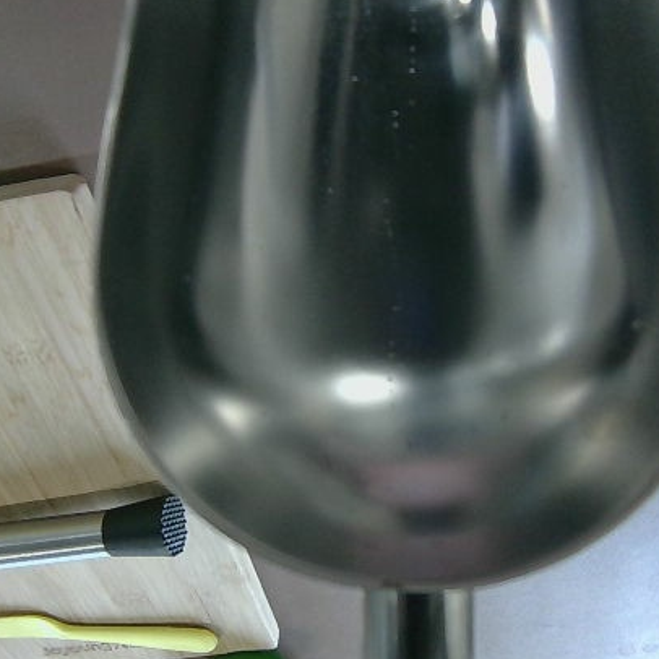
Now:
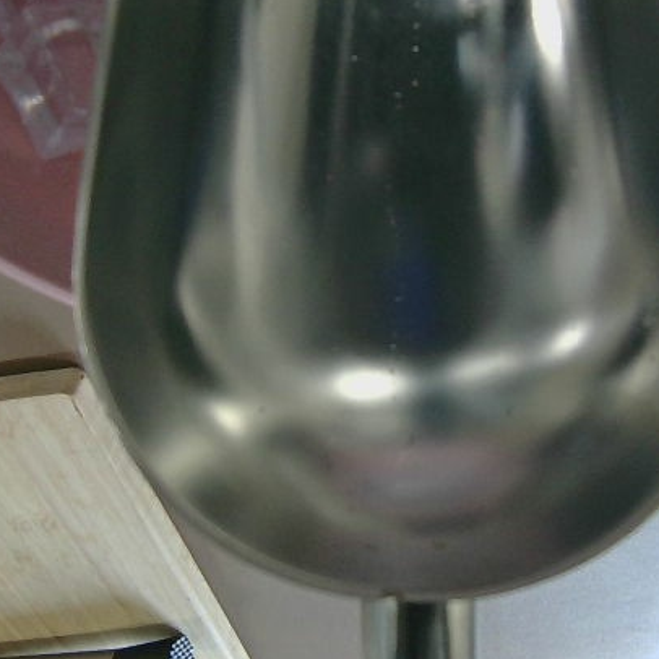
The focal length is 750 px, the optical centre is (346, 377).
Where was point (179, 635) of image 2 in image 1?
[171, 495]
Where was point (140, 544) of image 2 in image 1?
hidden
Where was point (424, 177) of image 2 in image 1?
moved
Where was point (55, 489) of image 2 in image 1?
[53, 311]
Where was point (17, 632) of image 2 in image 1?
[8, 494]
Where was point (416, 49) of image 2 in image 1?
moved
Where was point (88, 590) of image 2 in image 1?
[82, 439]
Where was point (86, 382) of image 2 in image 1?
[86, 188]
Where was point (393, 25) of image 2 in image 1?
moved
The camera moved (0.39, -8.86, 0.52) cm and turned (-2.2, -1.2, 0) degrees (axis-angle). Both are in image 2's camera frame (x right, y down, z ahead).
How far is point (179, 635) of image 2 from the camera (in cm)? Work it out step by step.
Same point in image 1: (171, 495)
Lens distortion: small
Corrected for the turn = (171, 495) rotated by (2.2, 1.2, 0) degrees = (188, 465)
Shift in y = 465 - 635 = -170 px
Pixels from centre = 465 - 377 = 88 px
Depth = (focal length · move down - pixels from centre · move ahead) / shift = (750 · (-8.86) - 88 · 0.52) / (-170) = (-6645 - 45.76) / (-170) = -6690.76 / (-170) = 39.4 cm
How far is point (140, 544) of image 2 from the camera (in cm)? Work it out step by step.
Same point in image 1: hidden, so can't triangulate
Depth by eye ≈ 34.4 cm
